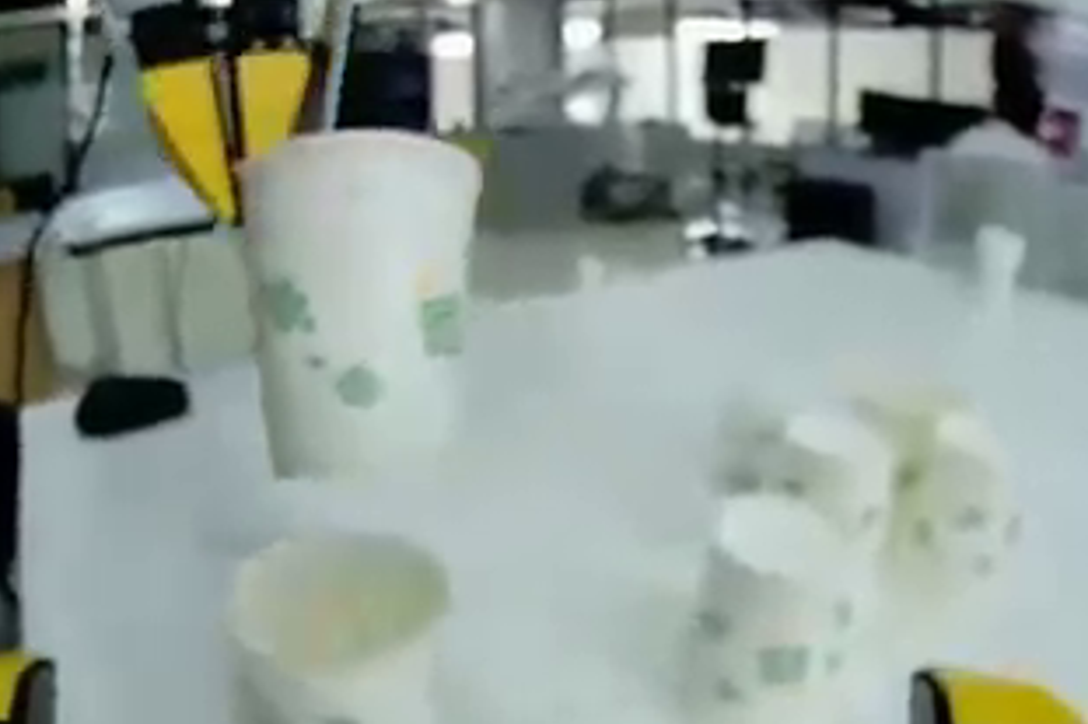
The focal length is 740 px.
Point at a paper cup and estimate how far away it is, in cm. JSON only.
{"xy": [355, 215], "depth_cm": 17.7}
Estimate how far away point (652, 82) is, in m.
5.368
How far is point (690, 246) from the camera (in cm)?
480.8
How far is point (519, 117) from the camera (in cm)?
538.8
